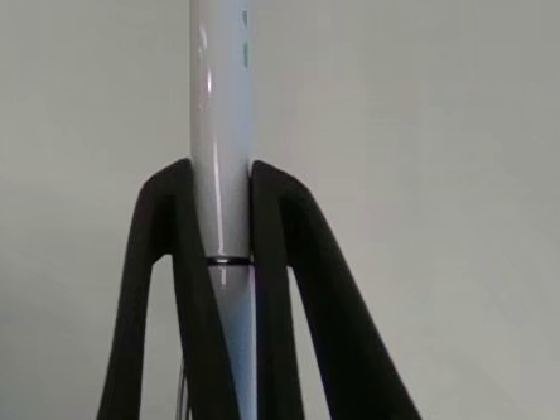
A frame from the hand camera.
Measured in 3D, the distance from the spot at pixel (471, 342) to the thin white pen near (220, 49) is 83mm.
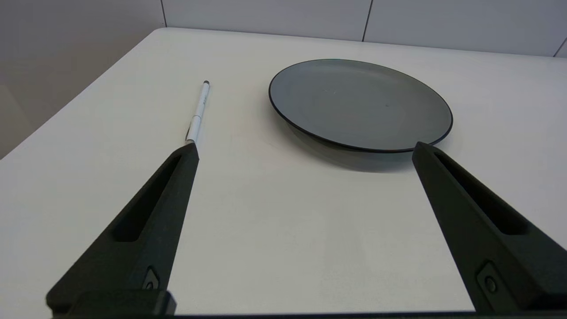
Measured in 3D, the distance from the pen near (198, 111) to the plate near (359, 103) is 206mm.
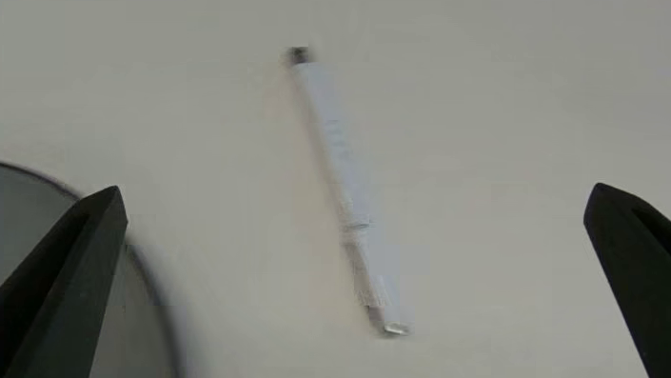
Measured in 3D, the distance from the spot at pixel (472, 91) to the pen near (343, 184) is 77mm.
